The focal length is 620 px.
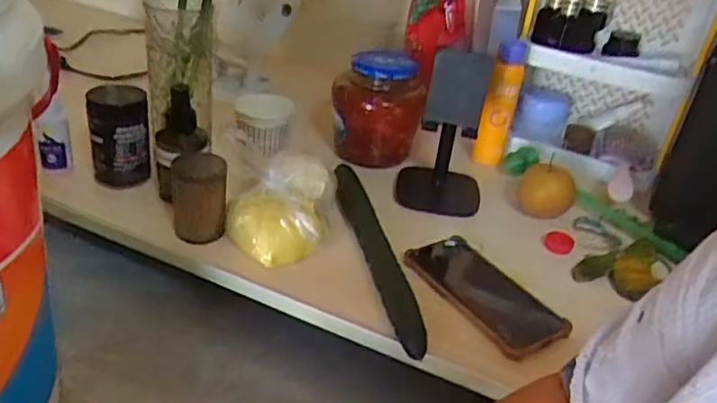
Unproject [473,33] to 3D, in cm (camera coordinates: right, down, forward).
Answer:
(18.7, -27.4, 101.3)

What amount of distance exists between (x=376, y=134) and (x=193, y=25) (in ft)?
0.886

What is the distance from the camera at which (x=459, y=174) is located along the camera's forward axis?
0.827 m

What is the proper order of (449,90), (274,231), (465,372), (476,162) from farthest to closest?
(476,162)
(449,90)
(274,231)
(465,372)

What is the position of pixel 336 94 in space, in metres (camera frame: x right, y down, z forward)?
(-0.029, -0.139, 0.809)

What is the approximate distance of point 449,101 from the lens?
2.406 ft

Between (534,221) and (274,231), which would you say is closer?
(274,231)

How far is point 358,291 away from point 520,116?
43.6cm

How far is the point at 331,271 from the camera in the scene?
670 mm

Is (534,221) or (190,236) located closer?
(190,236)

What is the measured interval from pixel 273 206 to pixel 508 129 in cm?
41.6

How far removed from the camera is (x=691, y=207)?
2.473ft

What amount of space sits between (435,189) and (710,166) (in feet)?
1.075

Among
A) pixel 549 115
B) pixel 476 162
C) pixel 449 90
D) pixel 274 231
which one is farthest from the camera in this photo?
pixel 549 115

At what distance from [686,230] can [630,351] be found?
1.711 ft

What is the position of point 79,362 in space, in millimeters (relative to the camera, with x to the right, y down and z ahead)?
(-257, 148, 573)

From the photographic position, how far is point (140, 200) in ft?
2.384

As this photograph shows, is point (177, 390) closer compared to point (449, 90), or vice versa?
point (177, 390)

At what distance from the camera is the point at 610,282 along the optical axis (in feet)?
2.184

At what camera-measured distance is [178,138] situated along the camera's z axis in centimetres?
68.9

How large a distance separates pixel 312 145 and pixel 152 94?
0.775 ft

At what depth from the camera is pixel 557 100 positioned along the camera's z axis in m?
0.982

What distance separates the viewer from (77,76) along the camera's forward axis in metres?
1.025
